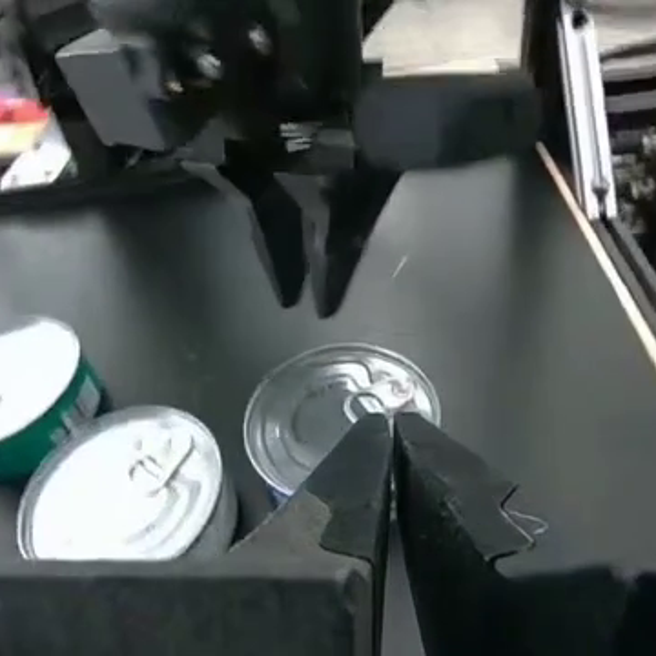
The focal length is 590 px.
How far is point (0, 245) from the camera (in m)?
0.45
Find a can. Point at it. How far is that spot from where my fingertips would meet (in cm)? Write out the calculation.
Where the fingertips would meet: at (391, 436), depth ≈ 11.0 cm
Can: at (132, 500), depth ≈ 24.1 cm
Forward = object depth − fingertip depth = 24.1 − 11.0 = 13.1 cm
Right of the fingertips ≈ -9.4 cm
Down from the fingertips ≈ 4.9 cm
Straight-line distance = √(forward² + right² + down²) = √(13.1² + (-9.4)² + 4.9²) = 16.9 cm
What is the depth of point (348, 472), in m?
0.08
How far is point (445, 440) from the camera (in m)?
0.09
